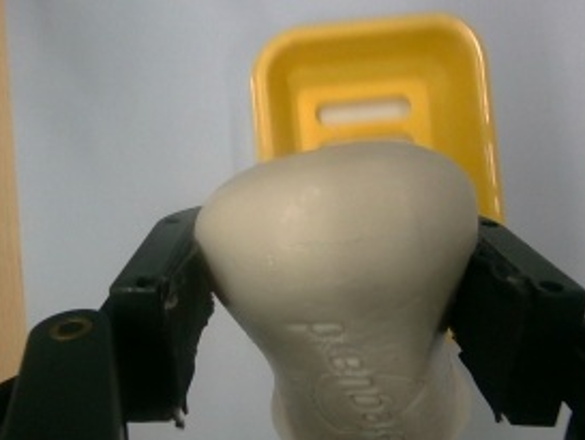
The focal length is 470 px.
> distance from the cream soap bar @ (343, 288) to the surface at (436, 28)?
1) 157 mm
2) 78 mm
1)
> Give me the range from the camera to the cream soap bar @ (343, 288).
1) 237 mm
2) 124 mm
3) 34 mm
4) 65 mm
4)
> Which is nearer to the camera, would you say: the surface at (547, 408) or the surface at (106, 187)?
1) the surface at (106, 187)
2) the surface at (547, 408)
2)
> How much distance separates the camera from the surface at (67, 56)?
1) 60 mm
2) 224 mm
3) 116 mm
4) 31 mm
2)
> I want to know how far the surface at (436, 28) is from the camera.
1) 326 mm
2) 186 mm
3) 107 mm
2)
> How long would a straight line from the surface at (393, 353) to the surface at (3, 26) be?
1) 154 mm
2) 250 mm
2)
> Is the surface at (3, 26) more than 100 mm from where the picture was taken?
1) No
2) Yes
2)
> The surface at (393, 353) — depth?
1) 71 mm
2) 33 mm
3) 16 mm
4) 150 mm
1)
